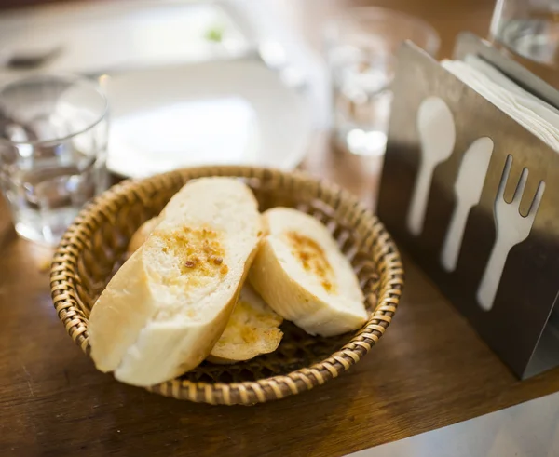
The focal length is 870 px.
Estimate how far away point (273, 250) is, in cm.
46.8
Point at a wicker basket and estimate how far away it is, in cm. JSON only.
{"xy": [296, 348], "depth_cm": 47.8}
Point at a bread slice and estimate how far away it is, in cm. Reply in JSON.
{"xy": [178, 284], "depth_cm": 43.1}
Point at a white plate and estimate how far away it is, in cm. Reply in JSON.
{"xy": [204, 118], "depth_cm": 66.8}
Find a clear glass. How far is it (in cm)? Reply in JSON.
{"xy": [368, 72], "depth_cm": 70.8}
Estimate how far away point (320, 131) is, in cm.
67.0
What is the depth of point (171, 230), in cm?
46.3
